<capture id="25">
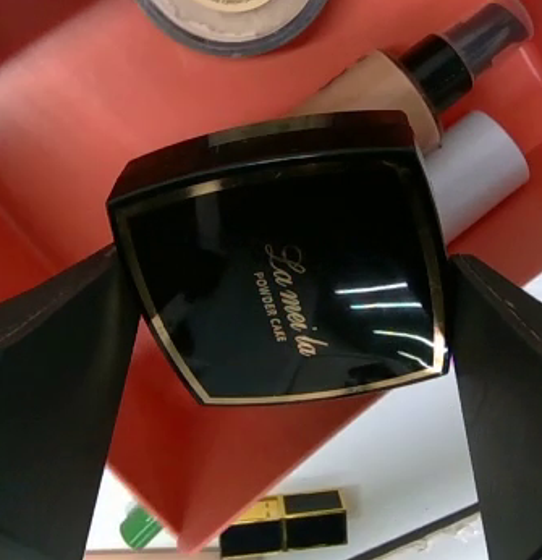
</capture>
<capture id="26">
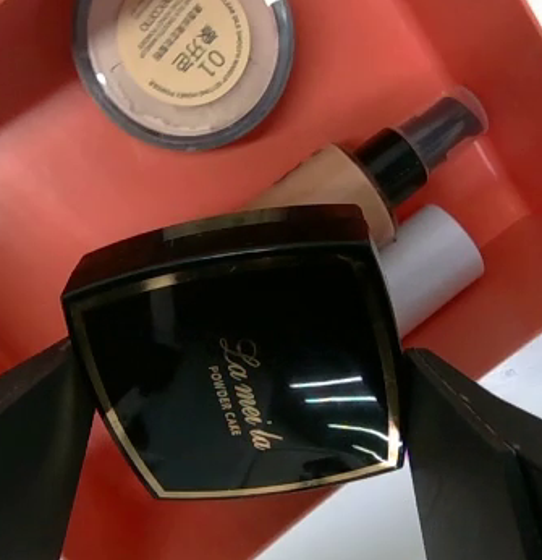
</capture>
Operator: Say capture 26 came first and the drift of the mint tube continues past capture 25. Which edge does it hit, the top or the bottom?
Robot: the top
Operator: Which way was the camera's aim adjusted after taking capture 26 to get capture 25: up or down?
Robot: down
